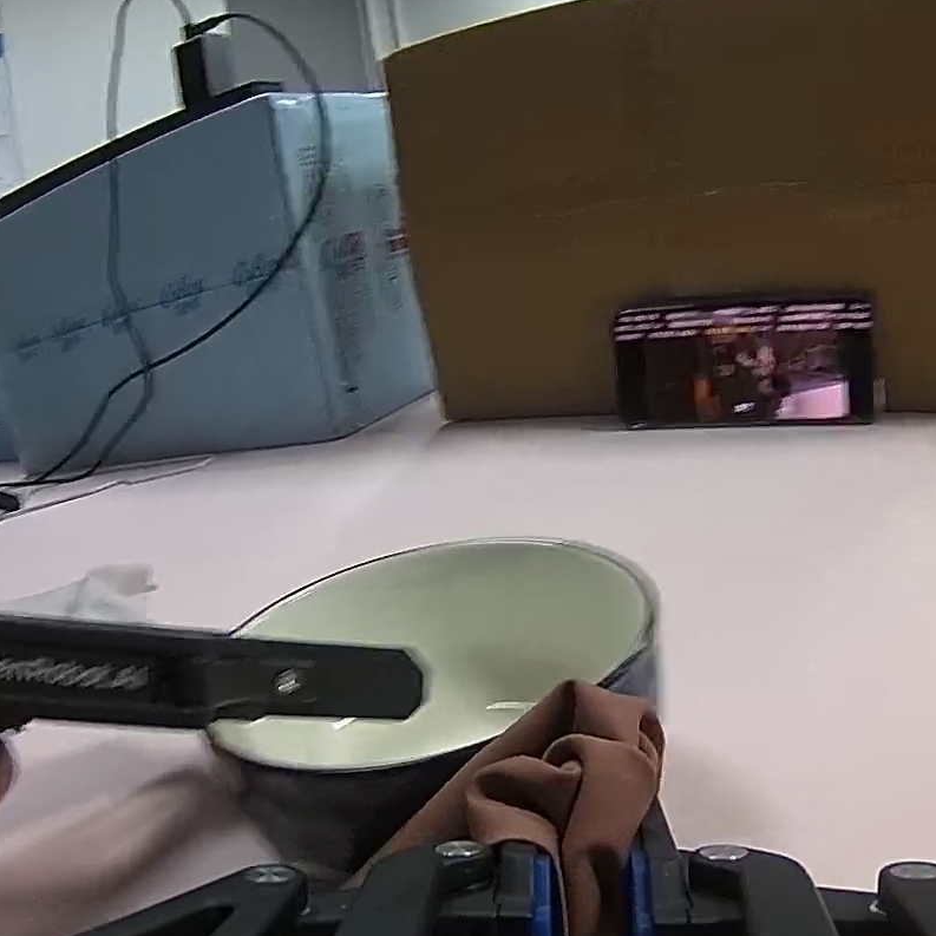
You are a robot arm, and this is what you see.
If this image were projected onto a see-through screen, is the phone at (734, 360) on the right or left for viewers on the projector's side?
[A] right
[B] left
[A] right
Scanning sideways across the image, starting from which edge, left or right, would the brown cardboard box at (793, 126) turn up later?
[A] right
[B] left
[B] left
